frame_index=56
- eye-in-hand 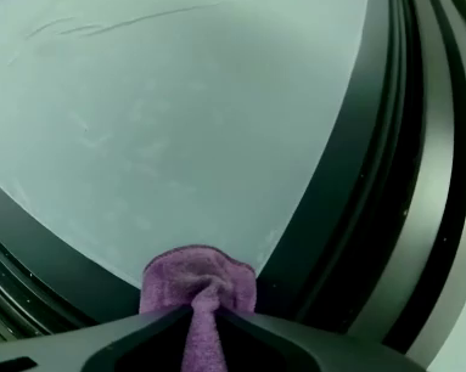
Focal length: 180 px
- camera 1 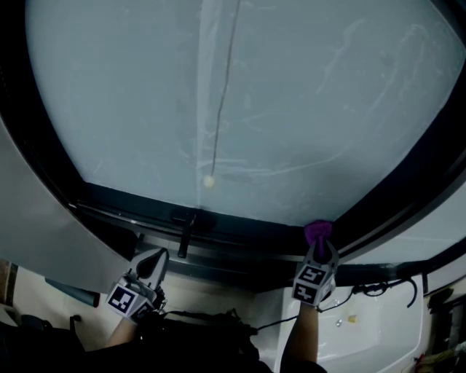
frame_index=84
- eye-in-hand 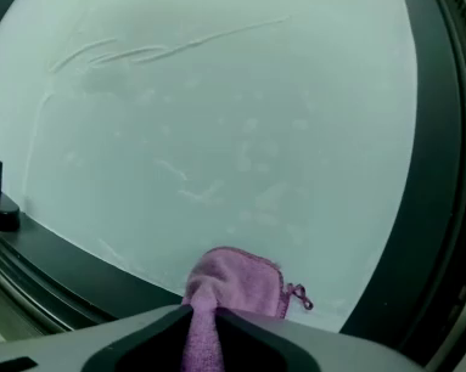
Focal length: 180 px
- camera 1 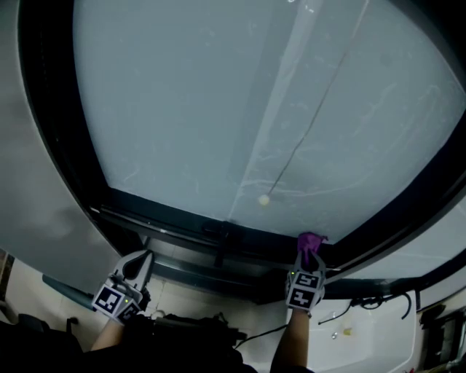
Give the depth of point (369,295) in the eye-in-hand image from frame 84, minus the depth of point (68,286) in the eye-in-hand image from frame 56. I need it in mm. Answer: 25
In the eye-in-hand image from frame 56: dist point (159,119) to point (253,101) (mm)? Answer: 74
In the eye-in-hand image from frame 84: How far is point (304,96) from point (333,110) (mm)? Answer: 27
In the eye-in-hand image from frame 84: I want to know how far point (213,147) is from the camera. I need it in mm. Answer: 140
